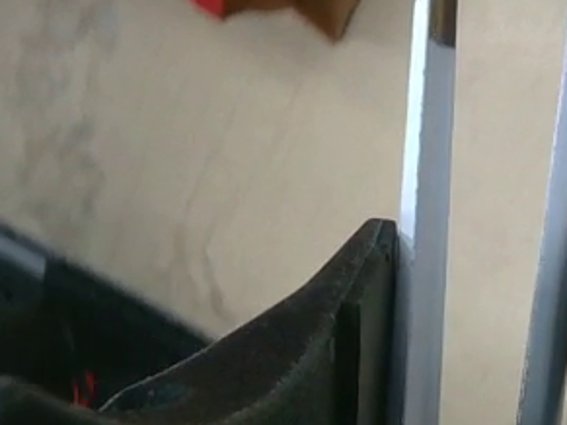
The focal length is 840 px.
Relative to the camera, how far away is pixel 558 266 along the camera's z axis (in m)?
0.13

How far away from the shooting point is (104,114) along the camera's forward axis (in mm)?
545

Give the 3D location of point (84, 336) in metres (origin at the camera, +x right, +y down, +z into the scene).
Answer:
(-0.114, 0.073, 0.558)

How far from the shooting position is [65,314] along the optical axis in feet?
1.86

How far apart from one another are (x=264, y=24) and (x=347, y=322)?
37.2 centimetres

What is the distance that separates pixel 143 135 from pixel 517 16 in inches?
9.86

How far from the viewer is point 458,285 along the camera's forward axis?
38.5 centimetres

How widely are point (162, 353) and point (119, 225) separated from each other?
0.272 ft

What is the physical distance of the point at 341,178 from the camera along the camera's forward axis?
426 millimetres

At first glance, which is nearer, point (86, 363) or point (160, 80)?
point (160, 80)

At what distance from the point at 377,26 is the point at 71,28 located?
23.4 cm

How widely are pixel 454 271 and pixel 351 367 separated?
0.985ft

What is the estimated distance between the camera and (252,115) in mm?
463

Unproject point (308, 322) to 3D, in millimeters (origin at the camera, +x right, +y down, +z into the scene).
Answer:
(3, 12, 99)

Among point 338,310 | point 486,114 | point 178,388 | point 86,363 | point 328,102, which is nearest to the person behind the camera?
point 178,388

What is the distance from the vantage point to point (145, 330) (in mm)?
525

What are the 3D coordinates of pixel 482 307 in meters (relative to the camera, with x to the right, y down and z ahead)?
(0.090, 0.043, 0.378)

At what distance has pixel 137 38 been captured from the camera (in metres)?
0.52

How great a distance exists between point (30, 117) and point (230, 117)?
178mm

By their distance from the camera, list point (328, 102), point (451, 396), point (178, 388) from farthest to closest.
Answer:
1. point (328, 102)
2. point (451, 396)
3. point (178, 388)

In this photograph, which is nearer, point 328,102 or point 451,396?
point 451,396

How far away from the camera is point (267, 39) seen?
1.482 ft
